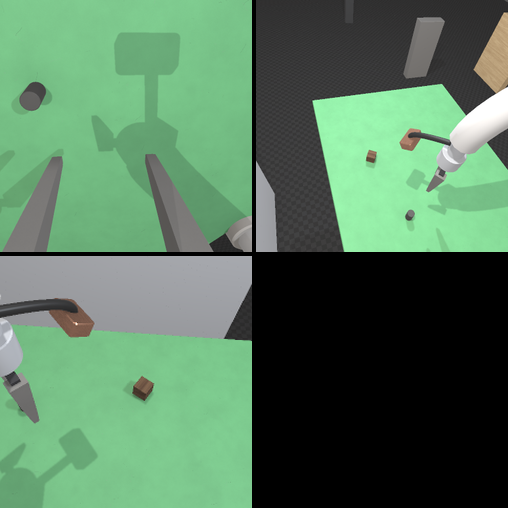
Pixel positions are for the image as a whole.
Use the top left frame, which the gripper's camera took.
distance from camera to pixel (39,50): 23.8 centimeters.
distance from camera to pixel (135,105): 29.3 centimeters.
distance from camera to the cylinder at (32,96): 22.5 centimeters.
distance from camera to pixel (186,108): 30.8 centimeters.
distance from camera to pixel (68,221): 38.8 centimeters.
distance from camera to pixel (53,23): 22.7 centimeters.
